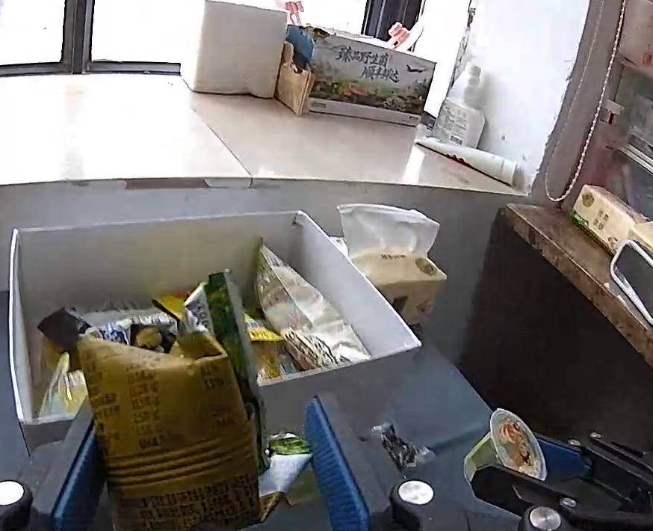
Question: Which sits further from the lens, the point at x=551, y=343 or the yellow-brown snack packet @ x=176, y=440?
Answer: the point at x=551, y=343

Question: Estimate the camera's range to the point at x=58, y=93. [centimetres]
Answer: 64.2 cm

Question: Which sits further from the lens, the point at x=161, y=325 or the point at x=584, y=167?
Answer: the point at x=584, y=167

Question: Determine whether the point at x=181, y=475 is positioned farther from the camera than the point at x=45, y=189. Yes or no?
Answer: no

Question: Please report the distance between the lens and the white box @ x=370, y=306. [centimetres]
Answer: 39.9 cm

Question: What's the camera depth reading for the point at x=310, y=356, in centimetres?
Answer: 38.5 cm

